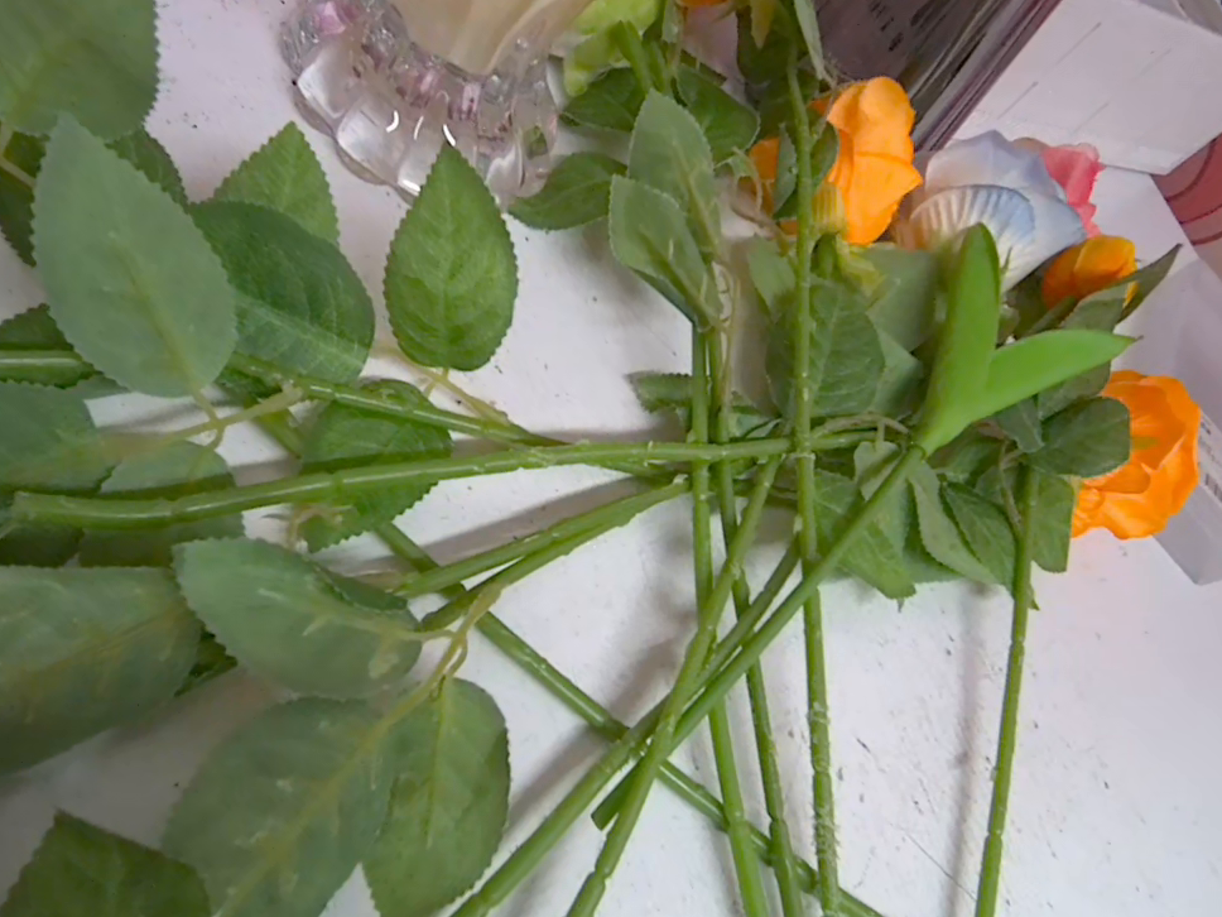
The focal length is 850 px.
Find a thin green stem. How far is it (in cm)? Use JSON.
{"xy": [90, 512], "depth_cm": 16.9}
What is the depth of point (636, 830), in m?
0.219
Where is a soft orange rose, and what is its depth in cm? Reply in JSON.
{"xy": [1100, 259], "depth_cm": 34.5}
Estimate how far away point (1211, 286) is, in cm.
49.6
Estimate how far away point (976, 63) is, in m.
0.337
